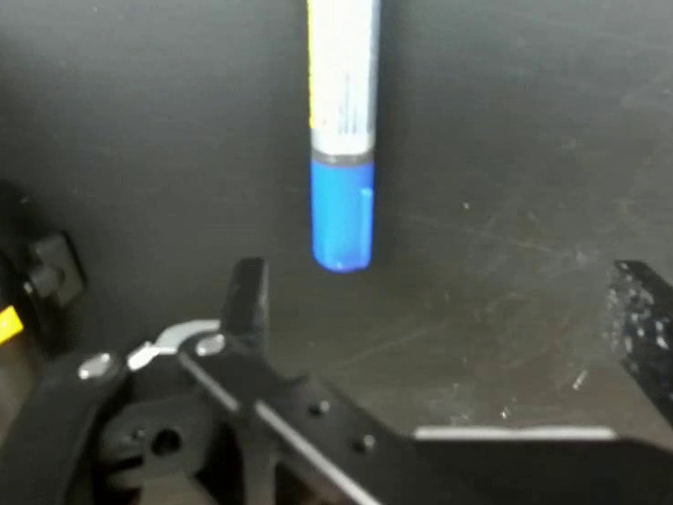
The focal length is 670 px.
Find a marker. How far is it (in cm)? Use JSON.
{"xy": [339, 220], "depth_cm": 19.3}
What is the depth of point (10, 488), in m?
0.084
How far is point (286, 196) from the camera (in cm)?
21.0
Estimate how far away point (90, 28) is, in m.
0.189
